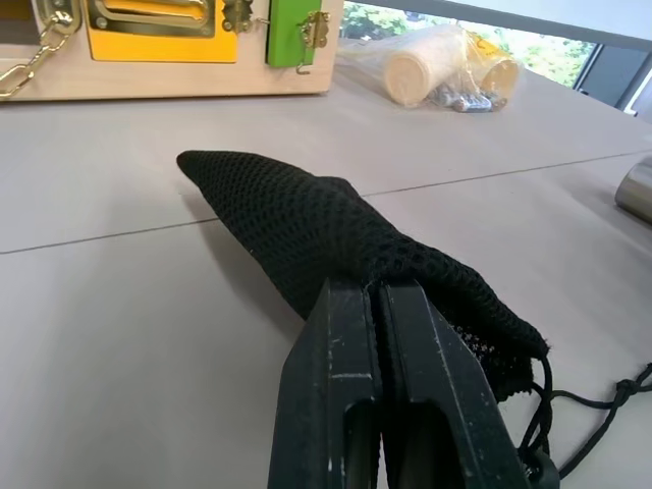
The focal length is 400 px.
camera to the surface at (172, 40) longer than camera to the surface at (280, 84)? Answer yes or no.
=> No
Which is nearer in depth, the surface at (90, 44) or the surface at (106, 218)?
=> The surface at (106, 218)
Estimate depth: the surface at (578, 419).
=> Roughly 6.3 inches
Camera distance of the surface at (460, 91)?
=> Roughly 16.8 inches
